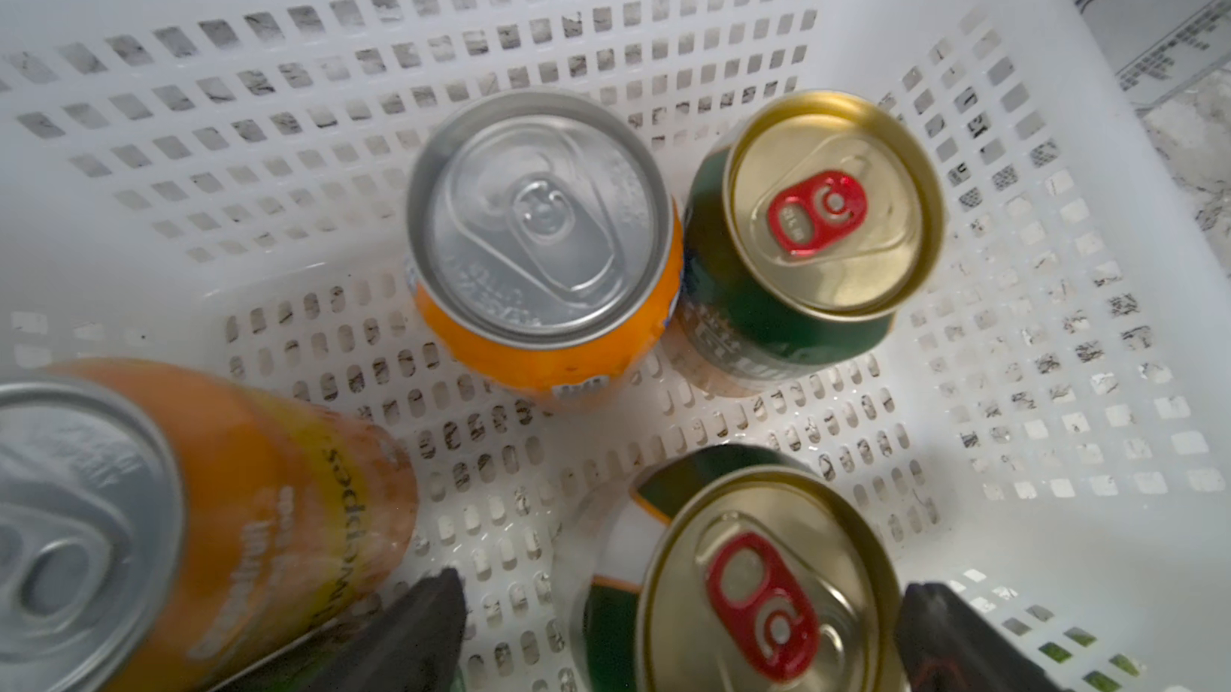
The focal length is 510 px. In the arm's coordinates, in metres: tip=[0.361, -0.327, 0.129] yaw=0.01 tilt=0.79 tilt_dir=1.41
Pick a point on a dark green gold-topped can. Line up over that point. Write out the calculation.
Dark green gold-topped can: at (762, 633)
Going straight down, the gripper lands at: (679, 604)
Gap right in the picture ≈ 0.015 m
Gap up in the picture ≈ -0.004 m
Picture right, in the arm's axes = (cos(yaw), sin(yaw)) = (cos(0.01), sin(0.01)) = (1.000, 0.010)
Picture up, in the arm's axes = (-sin(yaw), cos(yaw)) = (-0.010, 1.000)
Move = gap right · picture right + gap up · picture up = 0.015 · (1.000, 0.010) + (-0.004) · (-0.010, 1.000) = (0.015, -0.004) m
Target = tip + move = (0.361, -0.327) + (0.015, -0.004) = (0.376, -0.331) m
Distance to move = √(0.015² + (-0.004)²) = 0.016 m
Lined up to begin with (within 0.02 m)? 0.016 < 0.02, so yes
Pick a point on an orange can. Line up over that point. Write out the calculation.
Orange can: at (544, 233)
Going straight down, the gripper lands at: (679, 604)
Gap right in the picture ≈ -0.028 m
Gap up in the picture ≈ 0.065 m
Picture right, in the arm's axes = (cos(yaw), sin(yaw)) = (cos(0.01), sin(0.01)) = (1.000, 0.010)
Picture up, in the arm's axes = (-sin(yaw), cos(yaw)) = (-0.010, 1.000)
Move = gap right · picture right + gap up · picture up = -0.028 · (1.000, 0.010) + 0.065 · (-0.010, 1.000) = (-0.029, 0.065) m
Target = tip + move = (0.361, -0.327) + (-0.029, 0.065) = (0.332, -0.262) m
Distance to move = √((-0.029)² + 0.065²) = 0.071 m
Lined up to begin with (within 0.02 m)? 0.071 ≥ 0.02, so no
